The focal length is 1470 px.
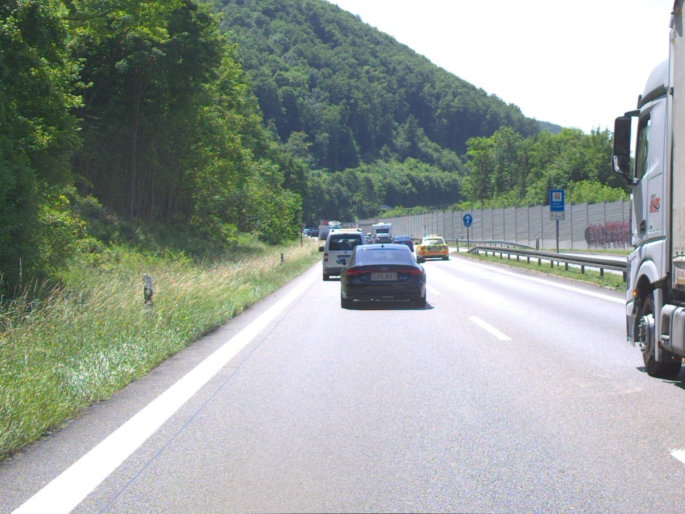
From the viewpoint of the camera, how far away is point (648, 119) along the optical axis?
53.9 feet

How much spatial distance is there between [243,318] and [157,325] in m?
9.12

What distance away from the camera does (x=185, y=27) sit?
74.2 metres

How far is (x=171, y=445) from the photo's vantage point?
1100 centimetres

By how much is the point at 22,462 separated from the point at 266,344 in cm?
1127

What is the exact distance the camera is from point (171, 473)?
9642mm

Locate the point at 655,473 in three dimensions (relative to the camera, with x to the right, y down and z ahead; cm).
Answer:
(206, 141, 962)

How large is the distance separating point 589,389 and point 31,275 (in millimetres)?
15273

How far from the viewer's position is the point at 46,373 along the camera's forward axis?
12.6 m

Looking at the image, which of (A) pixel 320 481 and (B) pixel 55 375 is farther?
(B) pixel 55 375

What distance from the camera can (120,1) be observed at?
70.0m

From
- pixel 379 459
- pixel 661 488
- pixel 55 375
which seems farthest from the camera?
pixel 55 375

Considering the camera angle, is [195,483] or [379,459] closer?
[195,483]

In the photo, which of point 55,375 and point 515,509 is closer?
point 515,509

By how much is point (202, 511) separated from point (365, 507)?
3.04ft

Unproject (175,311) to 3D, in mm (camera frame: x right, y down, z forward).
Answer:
(-2548, 826, 22420)

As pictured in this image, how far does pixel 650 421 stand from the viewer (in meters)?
12.5

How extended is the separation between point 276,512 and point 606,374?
909 centimetres

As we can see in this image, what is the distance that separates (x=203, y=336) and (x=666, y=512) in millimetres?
13958

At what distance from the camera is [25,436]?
10.4 m

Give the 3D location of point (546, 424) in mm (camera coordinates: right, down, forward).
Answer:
(1691, 1379, 12170)

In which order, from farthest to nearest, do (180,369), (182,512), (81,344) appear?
(180,369) > (81,344) > (182,512)

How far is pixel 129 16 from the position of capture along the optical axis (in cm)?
7124
